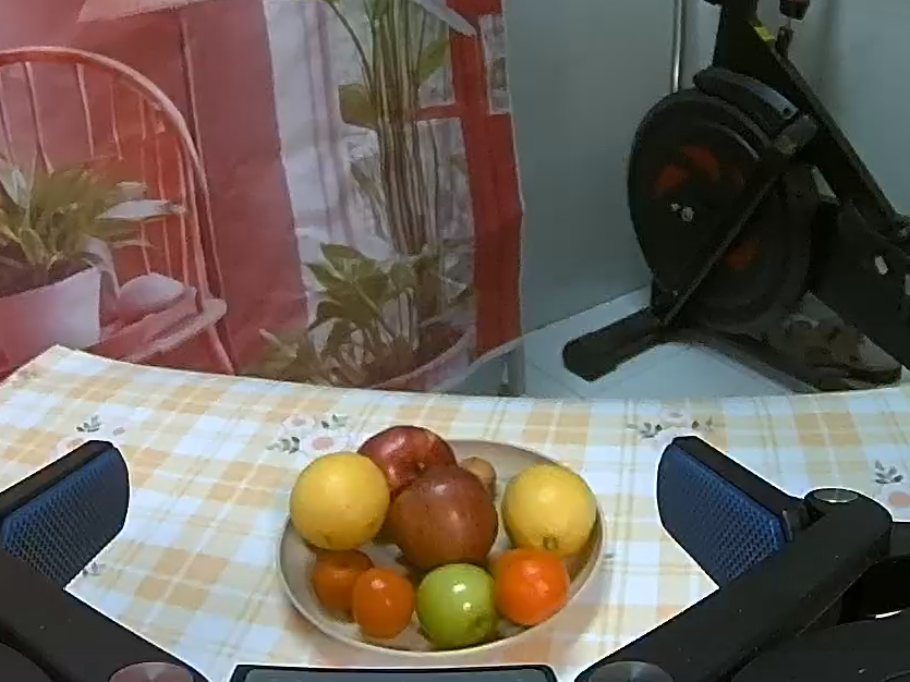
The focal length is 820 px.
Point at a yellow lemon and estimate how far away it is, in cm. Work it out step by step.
Location: (342, 492)
Edge pixels: (290, 501), (388, 501)
Apparent size = 388 - 290 = 98 px
True size: about 5.6 cm
Distance from the camera = focal length * true size / apparent size = 820 * 5.6 / 98 = 46.9 cm
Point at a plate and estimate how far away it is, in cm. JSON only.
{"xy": [294, 542], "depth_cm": 48.5}
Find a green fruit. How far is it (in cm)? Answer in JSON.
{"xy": [458, 606], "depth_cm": 39.7}
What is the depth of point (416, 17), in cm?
106.0
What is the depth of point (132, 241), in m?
0.889
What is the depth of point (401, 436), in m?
0.511
